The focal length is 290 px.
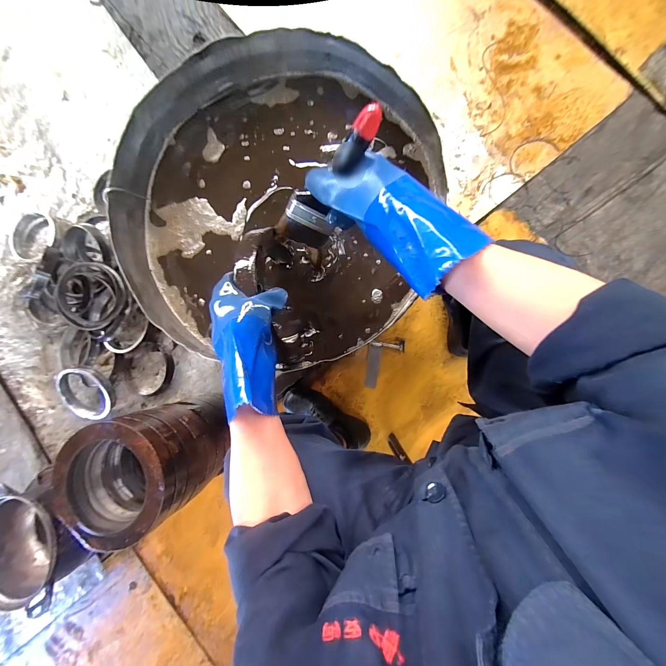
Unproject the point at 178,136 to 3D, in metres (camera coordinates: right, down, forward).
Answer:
(-0.304, -0.386, 0.561)

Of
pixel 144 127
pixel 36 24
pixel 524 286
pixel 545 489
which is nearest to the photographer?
pixel 545 489

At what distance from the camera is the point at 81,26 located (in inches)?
37.40

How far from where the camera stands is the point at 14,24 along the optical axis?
99.9 centimetres

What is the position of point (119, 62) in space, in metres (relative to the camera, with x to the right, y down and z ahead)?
(-0.694, -0.879, 0.927)

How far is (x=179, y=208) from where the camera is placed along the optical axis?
1.849 feet

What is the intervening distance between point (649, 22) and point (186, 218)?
4.353 ft

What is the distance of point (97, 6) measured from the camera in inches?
36.96

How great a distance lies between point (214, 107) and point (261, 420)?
0.604 meters

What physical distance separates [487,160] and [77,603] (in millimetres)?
1853

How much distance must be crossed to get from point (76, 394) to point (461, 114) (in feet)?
4.791

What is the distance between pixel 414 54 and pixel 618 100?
57.7 cm

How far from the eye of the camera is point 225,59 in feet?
1.664

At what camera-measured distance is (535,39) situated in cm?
82.8

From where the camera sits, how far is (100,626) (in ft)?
3.011

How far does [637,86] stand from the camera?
30.89 inches

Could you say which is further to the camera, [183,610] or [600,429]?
[183,610]

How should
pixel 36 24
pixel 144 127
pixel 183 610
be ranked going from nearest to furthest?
pixel 144 127 → pixel 183 610 → pixel 36 24

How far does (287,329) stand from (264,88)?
0.466 meters

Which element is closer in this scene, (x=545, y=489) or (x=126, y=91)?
(x=545, y=489)

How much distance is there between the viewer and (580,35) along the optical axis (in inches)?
32.07

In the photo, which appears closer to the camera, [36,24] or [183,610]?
[183,610]

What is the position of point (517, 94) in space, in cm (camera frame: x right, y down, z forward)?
(53.6, -69.0, 82.8)
